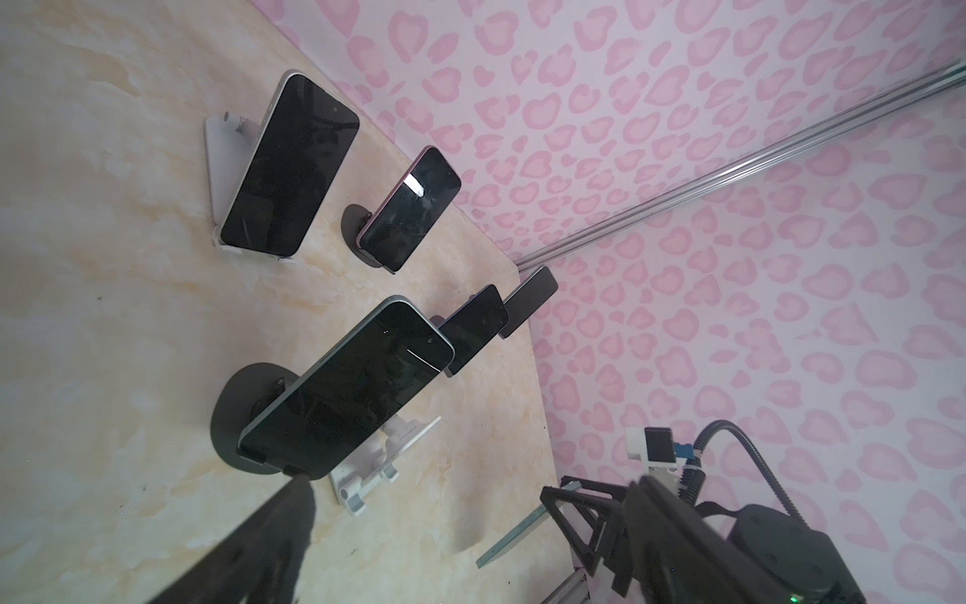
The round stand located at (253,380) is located 26.5 cm from the end effector's fingertips.
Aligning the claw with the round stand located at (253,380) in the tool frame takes 18.0 cm to the left and 9.6 cm down.
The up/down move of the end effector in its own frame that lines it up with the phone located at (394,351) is 4.5 cm down.
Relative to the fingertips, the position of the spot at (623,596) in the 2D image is lower.
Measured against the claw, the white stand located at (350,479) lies left.
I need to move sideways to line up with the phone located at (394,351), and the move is 5.0 cm to the left.
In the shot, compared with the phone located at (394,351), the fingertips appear lower.
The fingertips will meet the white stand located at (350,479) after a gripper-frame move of 11.3 cm to the left, 20.1 cm down and 16.0 cm forward.
